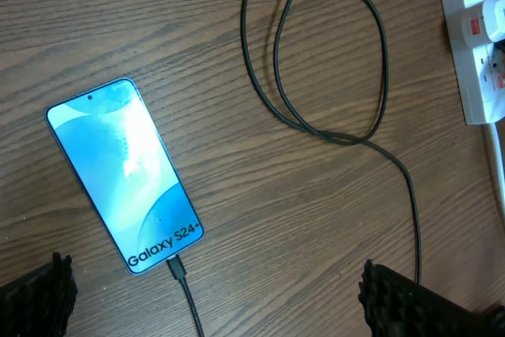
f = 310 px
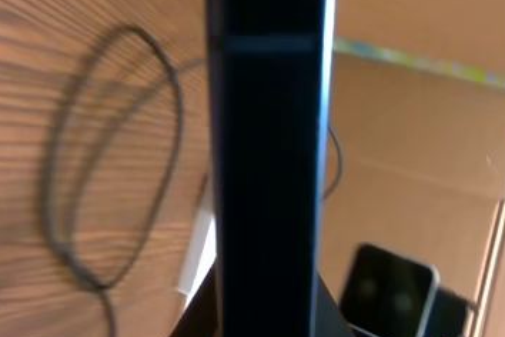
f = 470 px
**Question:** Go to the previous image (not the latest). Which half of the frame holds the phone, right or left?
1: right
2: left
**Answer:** 2

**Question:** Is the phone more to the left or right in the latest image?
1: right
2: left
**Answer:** 1

